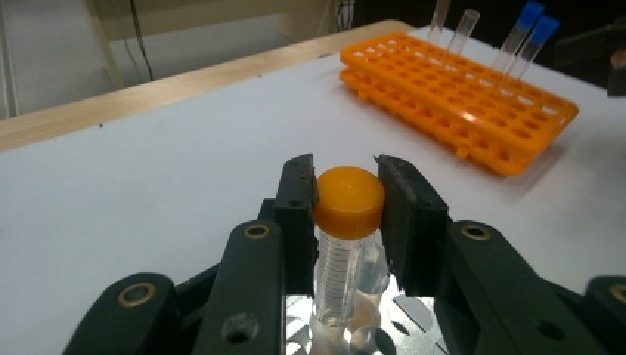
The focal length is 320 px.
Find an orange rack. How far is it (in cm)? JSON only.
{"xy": [483, 111], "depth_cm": 31.5}
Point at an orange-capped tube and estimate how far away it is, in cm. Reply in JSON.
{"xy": [349, 209], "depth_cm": 9.5}
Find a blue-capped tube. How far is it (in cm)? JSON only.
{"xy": [524, 22], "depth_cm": 30.0}
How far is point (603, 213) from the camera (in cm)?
29.0
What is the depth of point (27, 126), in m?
0.366
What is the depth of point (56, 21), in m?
2.310
